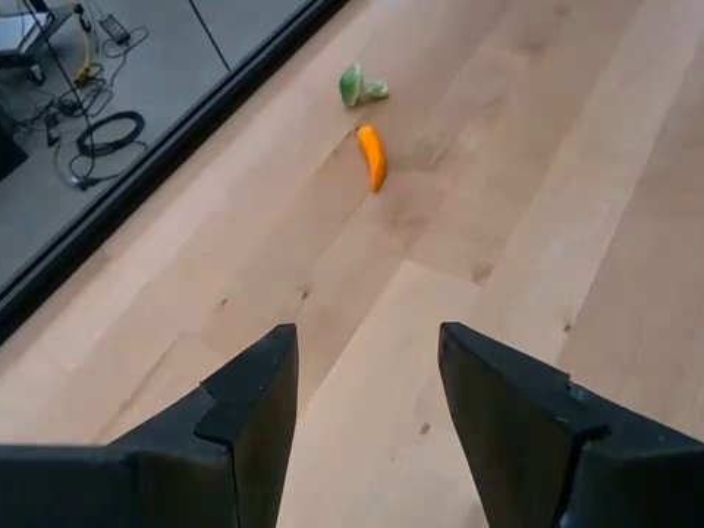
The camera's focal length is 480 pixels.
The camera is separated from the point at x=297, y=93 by 0.400 m.
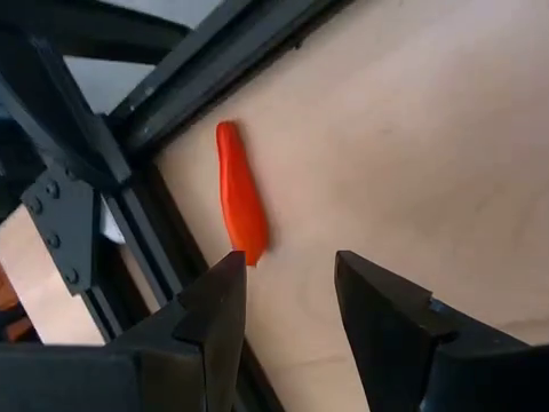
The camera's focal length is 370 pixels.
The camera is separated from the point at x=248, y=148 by 0.144 m.
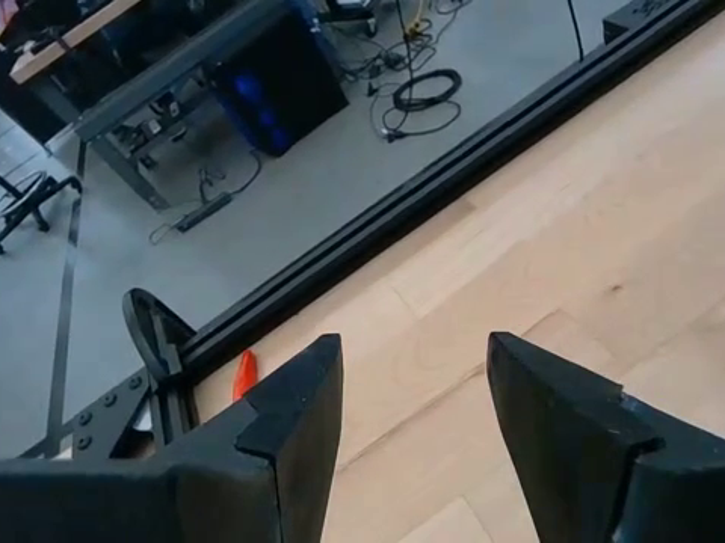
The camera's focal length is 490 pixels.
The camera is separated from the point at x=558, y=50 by 1.856 m.
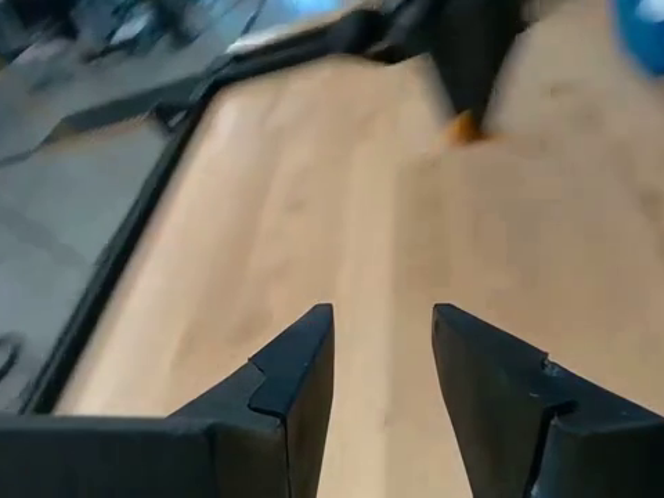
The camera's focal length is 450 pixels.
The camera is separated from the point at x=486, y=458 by 0.077 m.
